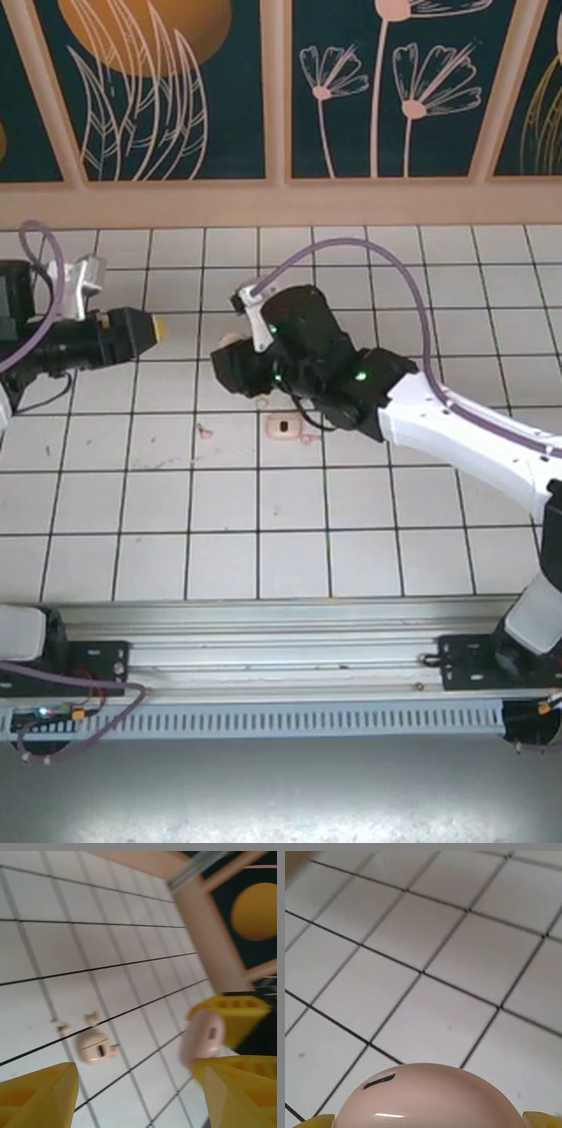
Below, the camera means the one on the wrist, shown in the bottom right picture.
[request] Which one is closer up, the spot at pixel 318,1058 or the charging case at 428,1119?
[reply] The charging case at 428,1119
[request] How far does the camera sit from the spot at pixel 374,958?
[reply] 0.431 m
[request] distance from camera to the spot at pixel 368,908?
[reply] 0.481 m
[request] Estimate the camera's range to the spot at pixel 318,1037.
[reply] 0.390 m
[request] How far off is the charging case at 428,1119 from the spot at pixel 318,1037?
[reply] 0.344 m
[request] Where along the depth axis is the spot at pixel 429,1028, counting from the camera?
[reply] 0.360 m
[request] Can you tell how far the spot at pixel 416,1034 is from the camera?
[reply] 0.360 m
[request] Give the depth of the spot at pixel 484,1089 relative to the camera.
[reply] 0.074 m
